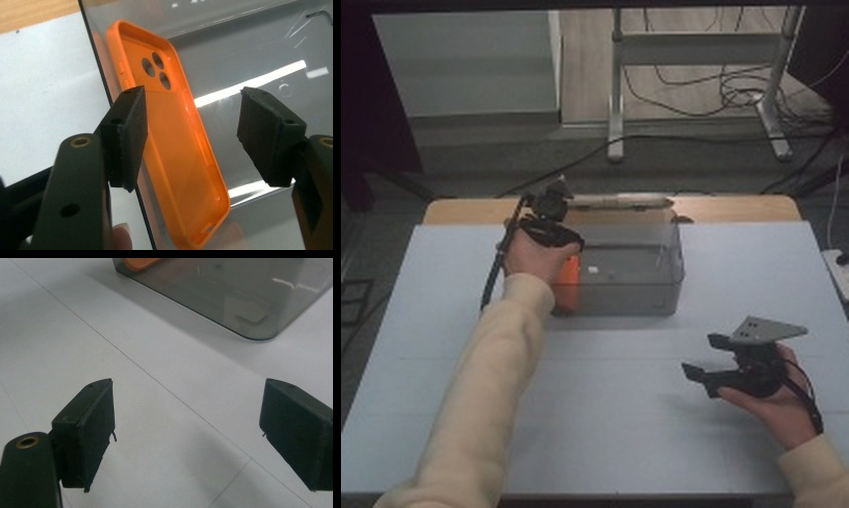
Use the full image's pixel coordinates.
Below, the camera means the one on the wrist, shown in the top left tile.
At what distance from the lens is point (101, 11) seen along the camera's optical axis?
0.220m

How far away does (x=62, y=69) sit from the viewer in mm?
213

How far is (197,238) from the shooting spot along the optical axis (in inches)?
5.43

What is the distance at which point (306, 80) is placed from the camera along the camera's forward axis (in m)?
0.203

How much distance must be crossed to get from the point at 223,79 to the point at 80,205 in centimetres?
17.8

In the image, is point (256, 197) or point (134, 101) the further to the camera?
point (256, 197)

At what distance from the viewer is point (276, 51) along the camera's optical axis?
8.18 inches

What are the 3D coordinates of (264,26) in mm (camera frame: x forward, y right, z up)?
(212, 95, 95)

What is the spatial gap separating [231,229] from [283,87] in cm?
13.4

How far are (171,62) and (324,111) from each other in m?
0.146

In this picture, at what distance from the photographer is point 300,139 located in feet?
0.266

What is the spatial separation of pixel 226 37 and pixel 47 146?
19.1 cm

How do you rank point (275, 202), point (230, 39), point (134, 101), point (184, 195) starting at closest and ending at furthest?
1. point (134, 101)
2. point (184, 195)
3. point (275, 202)
4. point (230, 39)

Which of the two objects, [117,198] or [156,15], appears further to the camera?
[156,15]

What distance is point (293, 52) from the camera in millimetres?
207

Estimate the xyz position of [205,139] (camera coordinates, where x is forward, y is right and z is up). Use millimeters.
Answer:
(192, 34, -12)

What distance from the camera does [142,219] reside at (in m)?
0.192

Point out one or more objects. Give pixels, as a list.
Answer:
- orange phone case [181, 156]
